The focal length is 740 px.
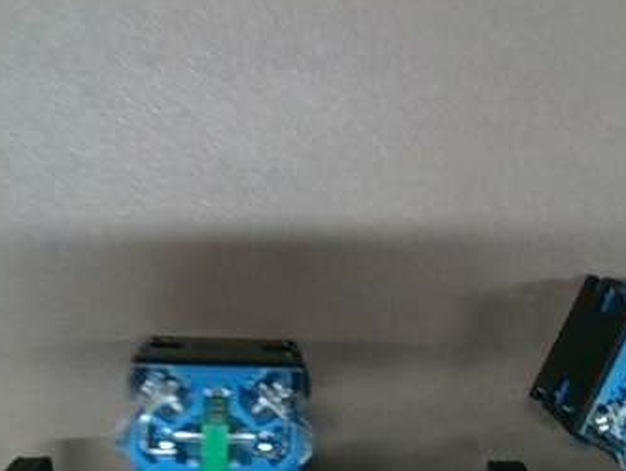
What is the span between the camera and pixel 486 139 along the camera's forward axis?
16.9cm

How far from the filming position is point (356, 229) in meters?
0.168

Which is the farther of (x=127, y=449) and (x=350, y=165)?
(x=350, y=165)

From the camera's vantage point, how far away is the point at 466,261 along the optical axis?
17.1cm

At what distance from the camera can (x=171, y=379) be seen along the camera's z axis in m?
0.147

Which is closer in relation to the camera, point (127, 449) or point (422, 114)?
point (127, 449)

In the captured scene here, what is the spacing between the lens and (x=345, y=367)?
0.558 feet

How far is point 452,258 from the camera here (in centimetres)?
17.0

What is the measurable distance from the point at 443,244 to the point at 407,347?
0.025 meters

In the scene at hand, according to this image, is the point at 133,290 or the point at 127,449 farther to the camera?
the point at 133,290

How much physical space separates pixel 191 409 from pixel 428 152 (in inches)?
3.02

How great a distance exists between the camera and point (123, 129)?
0.163m

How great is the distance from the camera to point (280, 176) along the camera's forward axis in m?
0.166

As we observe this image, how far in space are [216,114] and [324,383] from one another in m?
0.066

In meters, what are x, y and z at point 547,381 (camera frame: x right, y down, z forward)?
(0.053, 0.033, 0.167)

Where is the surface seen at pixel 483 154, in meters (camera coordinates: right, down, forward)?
(0.040, -0.019, 0.169)

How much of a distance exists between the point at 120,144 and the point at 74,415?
2.41 inches

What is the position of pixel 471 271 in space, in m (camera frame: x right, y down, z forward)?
(0.037, 0.008, 0.171)

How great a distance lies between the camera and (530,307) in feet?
0.566

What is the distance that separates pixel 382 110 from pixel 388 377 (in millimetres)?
61

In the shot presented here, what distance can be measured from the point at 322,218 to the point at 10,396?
8.0cm
